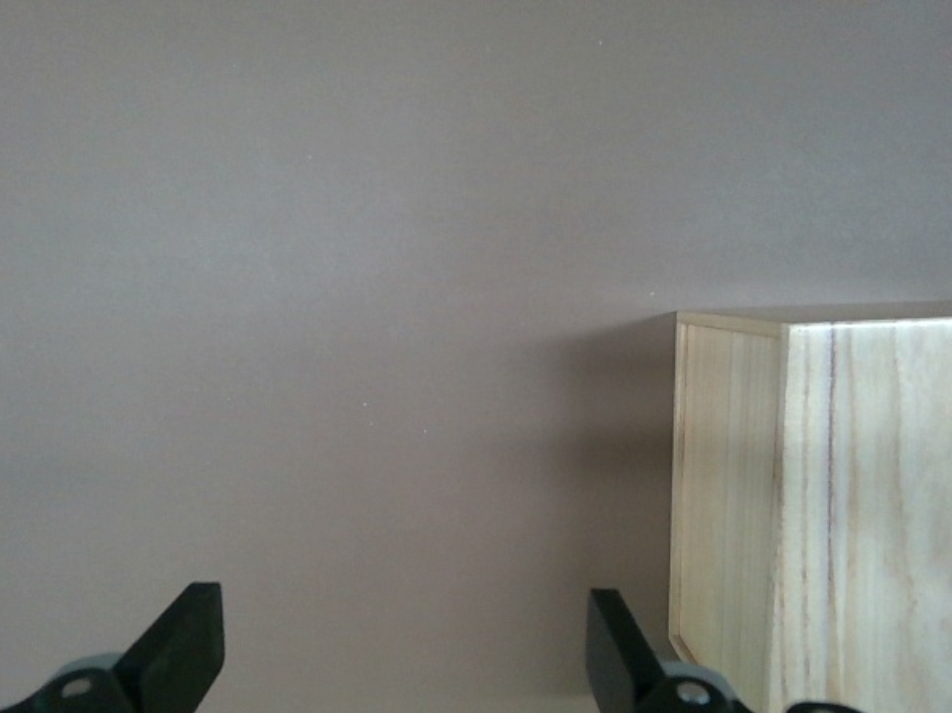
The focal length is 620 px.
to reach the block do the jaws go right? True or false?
True

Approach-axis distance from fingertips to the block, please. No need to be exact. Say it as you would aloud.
Twenty-four centimetres

